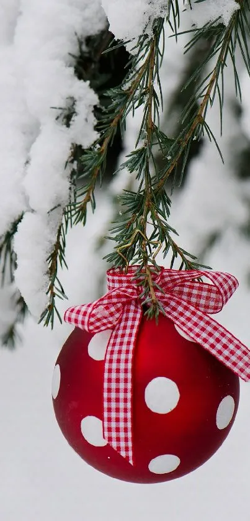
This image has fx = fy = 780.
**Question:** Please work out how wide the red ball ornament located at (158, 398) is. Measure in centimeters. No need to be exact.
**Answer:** approximately 8 cm

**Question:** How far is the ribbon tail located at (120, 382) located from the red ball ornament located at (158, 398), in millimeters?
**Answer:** approximately 17 mm

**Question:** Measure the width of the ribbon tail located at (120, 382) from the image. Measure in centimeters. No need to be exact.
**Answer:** approximately 1 cm

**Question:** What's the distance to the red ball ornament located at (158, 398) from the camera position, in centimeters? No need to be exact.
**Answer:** approximately 33 cm

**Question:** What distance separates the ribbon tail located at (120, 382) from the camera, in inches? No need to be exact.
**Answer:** approximately 13 in

